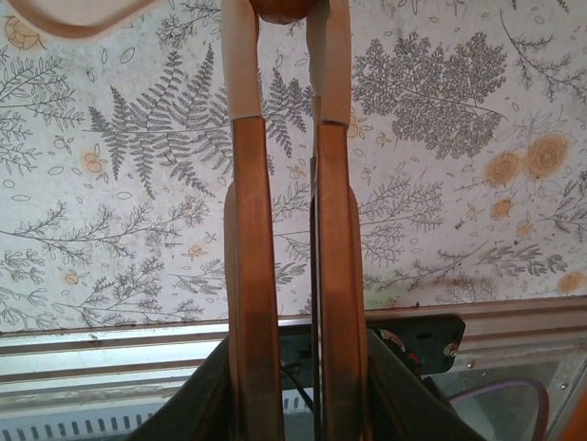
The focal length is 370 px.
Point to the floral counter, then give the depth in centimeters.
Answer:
[441, 184], 30.6 centimeters

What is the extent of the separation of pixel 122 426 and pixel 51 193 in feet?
0.773

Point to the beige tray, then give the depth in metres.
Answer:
[62, 17], 0.209 metres

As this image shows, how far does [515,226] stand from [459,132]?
4.64 inches

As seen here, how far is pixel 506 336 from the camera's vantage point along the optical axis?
399mm

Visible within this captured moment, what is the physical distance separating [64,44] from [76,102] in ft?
0.107

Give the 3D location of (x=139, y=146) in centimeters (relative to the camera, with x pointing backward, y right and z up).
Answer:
(-24.9, -10.4, 5.0)

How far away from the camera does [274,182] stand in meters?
0.278

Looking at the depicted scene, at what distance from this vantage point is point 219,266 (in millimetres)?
299

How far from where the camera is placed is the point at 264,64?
24.2 centimetres

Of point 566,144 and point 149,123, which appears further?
point 566,144

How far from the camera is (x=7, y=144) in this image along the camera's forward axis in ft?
0.764

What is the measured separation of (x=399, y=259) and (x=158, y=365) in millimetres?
236

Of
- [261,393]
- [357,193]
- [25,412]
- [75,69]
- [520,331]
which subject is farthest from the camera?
[520,331]

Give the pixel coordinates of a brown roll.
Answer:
[282, 1]

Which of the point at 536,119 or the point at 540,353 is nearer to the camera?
the point at 536,119

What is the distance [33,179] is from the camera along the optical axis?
0.244 metres

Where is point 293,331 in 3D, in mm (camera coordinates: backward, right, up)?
(-334, 0, -100)

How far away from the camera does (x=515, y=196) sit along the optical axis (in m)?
0.326

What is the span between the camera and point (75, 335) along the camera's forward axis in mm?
298
